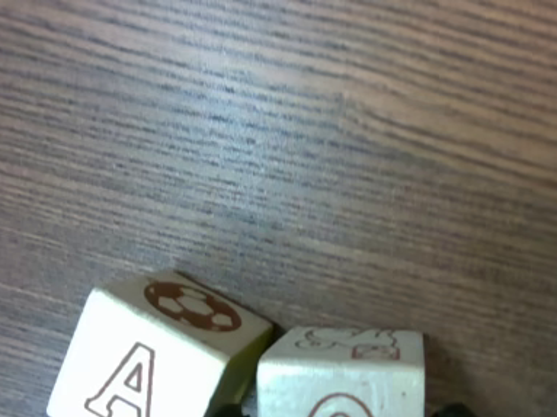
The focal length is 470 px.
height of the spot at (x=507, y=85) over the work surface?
It's 0 millimetres up.
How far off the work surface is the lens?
It's 111 millimetres up.
